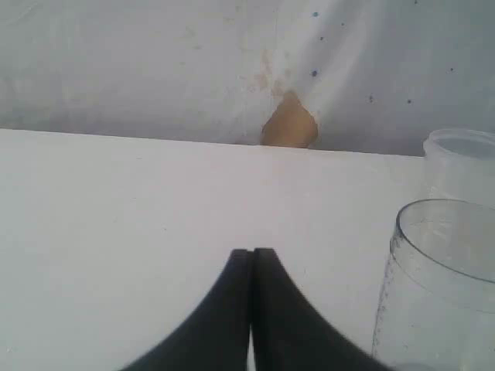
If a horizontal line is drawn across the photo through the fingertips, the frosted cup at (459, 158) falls above it.
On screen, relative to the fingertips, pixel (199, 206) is higher.
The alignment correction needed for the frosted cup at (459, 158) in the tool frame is 21.0 cm right and 5.3 cm down.
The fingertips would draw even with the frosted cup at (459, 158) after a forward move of 26.0 cm.
